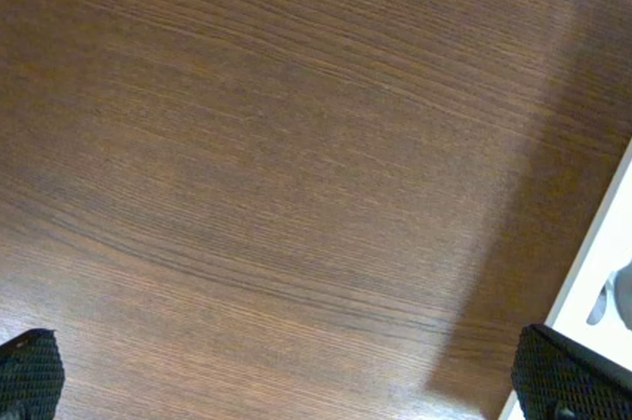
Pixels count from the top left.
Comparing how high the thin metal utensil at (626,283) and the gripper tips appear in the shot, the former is higher.
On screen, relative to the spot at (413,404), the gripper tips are higher.
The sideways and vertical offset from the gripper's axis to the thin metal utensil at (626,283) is 24.1 centimeters to the right and 14.3 centimeters down.
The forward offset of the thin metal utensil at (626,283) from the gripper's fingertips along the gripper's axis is 20.6 centimeters.
